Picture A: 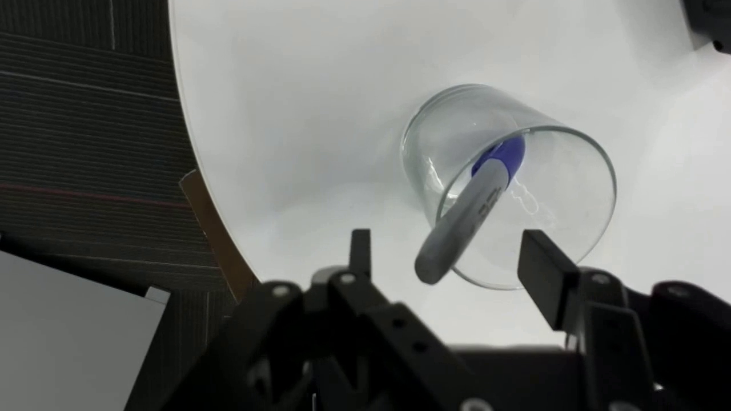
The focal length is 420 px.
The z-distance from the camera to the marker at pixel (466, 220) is 183 millimeters.
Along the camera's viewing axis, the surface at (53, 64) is 813 millimeters out.
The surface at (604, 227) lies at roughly 308 millimeters from the camera.
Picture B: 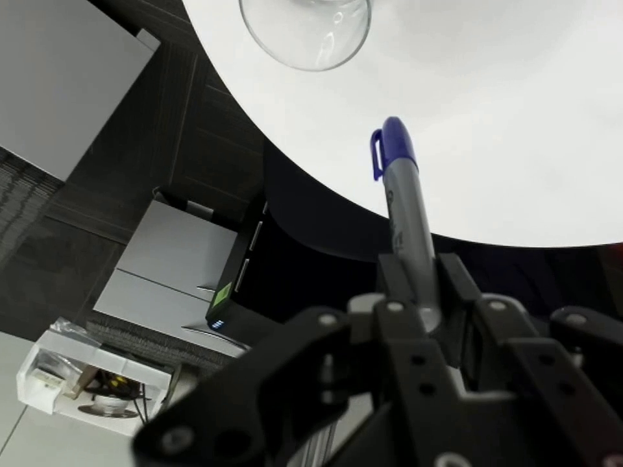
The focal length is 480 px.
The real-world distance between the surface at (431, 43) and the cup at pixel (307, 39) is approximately 121 millimeters.
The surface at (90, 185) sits 2156 millimeters from the camera.
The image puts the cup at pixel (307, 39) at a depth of 316 millimeters.
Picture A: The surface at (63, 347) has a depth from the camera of 888 millimeters.
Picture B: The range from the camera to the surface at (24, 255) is 2905 millimeters.
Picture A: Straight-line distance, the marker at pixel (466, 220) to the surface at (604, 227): 181 millimeters.
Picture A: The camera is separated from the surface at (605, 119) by 266 millimeters.
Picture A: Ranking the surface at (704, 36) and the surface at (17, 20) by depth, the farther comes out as the surface at (17, 20).
